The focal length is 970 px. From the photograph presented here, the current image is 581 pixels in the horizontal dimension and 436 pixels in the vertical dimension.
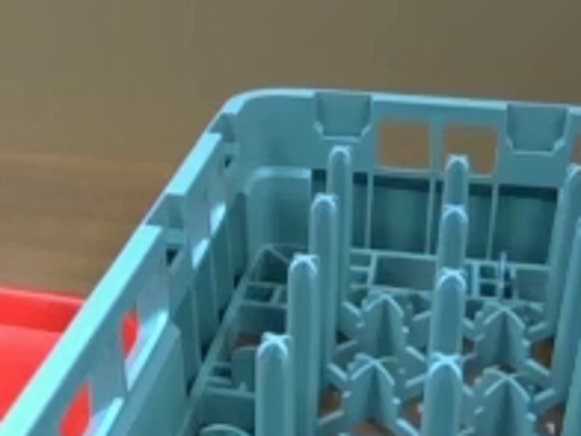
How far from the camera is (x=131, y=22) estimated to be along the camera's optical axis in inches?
24.56

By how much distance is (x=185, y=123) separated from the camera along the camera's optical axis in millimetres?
647

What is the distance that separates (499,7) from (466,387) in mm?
265

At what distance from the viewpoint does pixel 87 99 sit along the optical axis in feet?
2.141

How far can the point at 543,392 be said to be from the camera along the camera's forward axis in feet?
1.330

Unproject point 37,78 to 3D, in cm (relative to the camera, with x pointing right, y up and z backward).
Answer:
(-17.4, 9.5, -65.3)

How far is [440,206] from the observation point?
492 millimetres

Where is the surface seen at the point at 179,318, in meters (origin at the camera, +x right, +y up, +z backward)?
(-0.044, -0.039, -0.377)

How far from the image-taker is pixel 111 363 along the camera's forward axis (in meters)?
0.306

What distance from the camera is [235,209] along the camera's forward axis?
0.465m

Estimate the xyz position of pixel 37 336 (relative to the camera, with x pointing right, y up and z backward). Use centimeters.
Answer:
(-12.1, -5.7, -45.9)

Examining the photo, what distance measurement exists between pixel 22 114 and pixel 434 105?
323 mm

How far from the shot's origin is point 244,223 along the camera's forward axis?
477 mm

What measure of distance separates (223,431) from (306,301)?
0.206ft

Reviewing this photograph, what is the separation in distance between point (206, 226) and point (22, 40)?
0.298 m

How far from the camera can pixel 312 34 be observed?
60.4 centimetres

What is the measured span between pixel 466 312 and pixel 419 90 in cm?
19.4

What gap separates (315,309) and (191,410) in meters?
0.066
